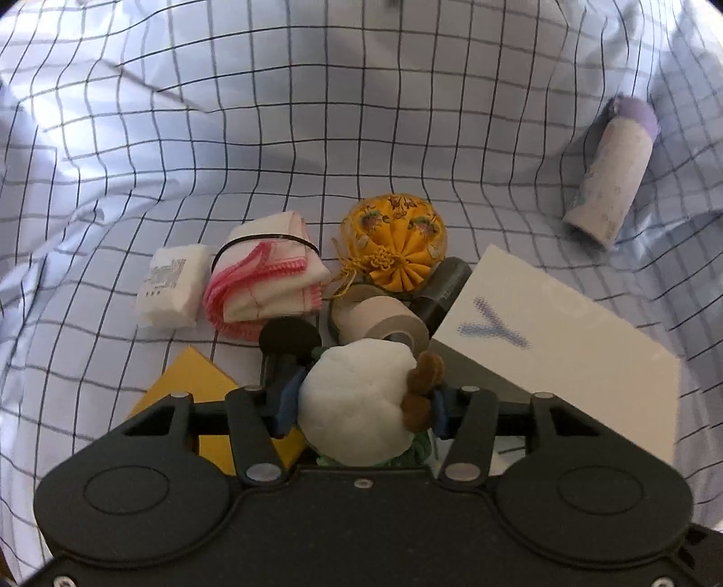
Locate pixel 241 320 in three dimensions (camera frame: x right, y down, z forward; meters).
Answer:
(-0.077, 0.016, 0.200)

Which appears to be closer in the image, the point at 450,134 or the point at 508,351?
the point at 508,351

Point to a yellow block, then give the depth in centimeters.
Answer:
(199, 379), 15.9 centimeters

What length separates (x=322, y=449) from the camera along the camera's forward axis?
0.390ft

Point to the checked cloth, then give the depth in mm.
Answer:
(406, 135), 312 mm

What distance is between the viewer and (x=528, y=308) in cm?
18.5

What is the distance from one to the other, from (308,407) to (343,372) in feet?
0.06

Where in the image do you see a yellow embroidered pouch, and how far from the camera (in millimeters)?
[397, 239], 234 millimeters

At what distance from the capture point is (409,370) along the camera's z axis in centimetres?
12.4

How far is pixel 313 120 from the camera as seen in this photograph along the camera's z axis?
29.5 centimetres

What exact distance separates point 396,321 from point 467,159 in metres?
0.24

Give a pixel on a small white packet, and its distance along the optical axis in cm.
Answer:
(173, 287), 19.7 cm

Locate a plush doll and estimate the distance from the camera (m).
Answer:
(356,402), 0.115 m

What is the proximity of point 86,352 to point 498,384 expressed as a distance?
0.899ft

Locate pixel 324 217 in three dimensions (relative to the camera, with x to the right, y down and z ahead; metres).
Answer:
(-0.036, -0.069, 0.293)

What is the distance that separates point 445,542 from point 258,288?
17.4 centimetres

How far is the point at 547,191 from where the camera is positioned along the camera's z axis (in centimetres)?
34.1

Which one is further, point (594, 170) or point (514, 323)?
point (594, 170)

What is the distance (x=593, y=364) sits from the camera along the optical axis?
0.16 metres

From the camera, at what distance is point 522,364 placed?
0.16 meters

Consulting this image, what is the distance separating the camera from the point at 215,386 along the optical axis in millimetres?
158

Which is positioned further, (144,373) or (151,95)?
(151,95)
